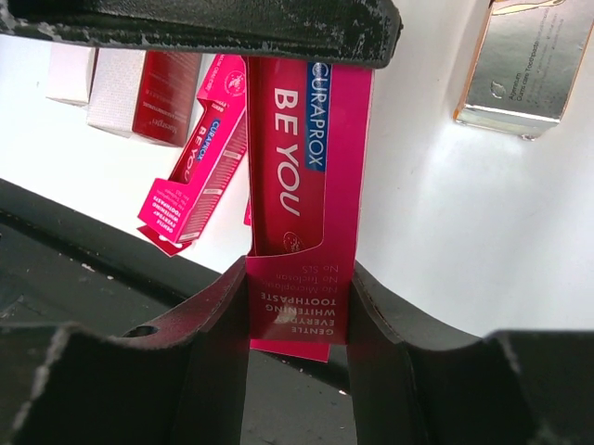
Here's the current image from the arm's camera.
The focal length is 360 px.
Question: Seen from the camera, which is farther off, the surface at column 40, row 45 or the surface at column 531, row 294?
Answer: The surface at column 40, row 45

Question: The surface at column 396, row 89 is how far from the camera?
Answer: Approx. 23.9 cm

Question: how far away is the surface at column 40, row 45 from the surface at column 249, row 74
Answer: Approx. 34.0 cm

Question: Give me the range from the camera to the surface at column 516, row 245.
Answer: Approx. 22.1 cm

